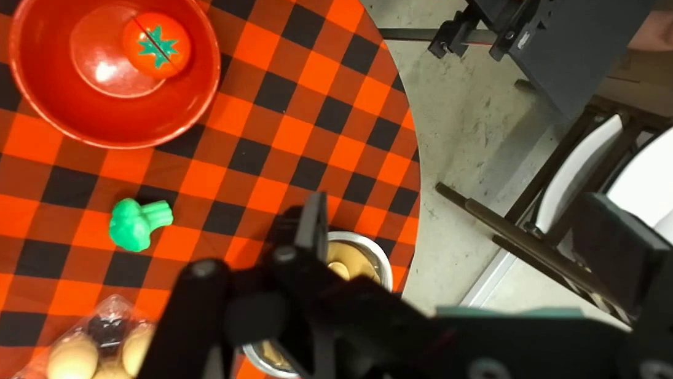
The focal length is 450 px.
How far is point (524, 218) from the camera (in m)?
1.48
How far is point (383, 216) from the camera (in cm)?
63.8
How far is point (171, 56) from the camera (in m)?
0.41
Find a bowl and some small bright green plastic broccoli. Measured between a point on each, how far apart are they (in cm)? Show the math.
Bowl: at (116, 109), depth ~ 44.4 cm
Small bright green plastic broccoli: at (135, 221), depth ~ 44.3 cm
Gap in the image plane ~ 11.2 cm
Depth gap = 44.4 - 44.3 = 0.1 cm
Distance = sqrt(gap in the image plane**2 + depth gap**2) = sqrt(11.2**2 + 0.1**2) = 11.2 cm
